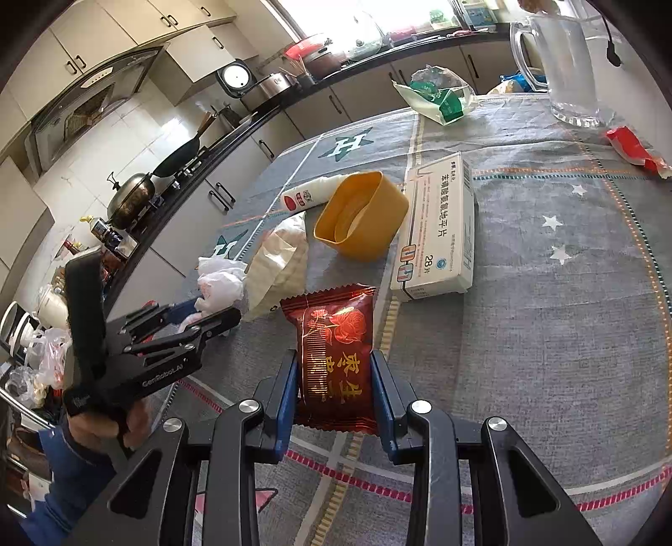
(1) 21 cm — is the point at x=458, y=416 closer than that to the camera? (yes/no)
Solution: Yes.
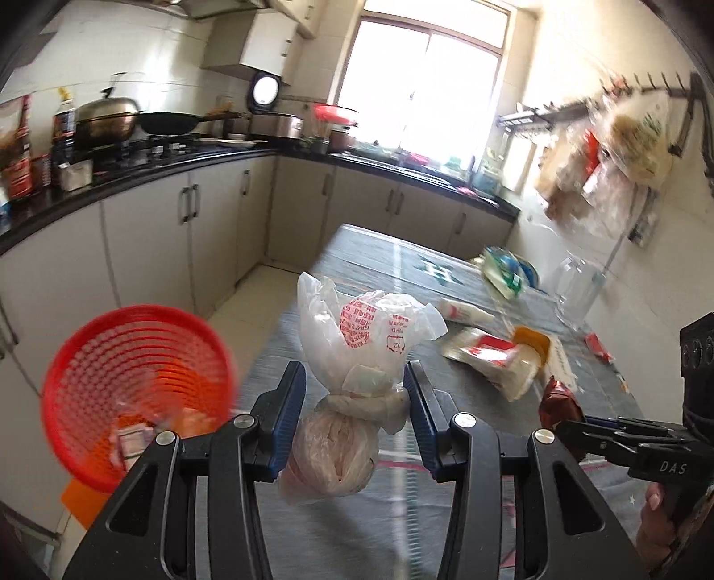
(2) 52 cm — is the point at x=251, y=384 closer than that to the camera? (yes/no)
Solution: Yes.
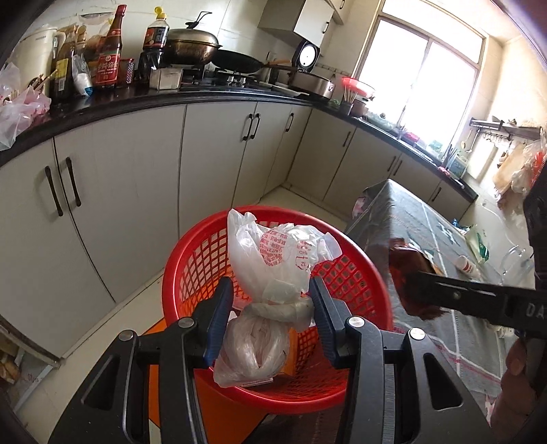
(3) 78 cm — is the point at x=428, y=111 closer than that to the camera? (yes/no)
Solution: No.
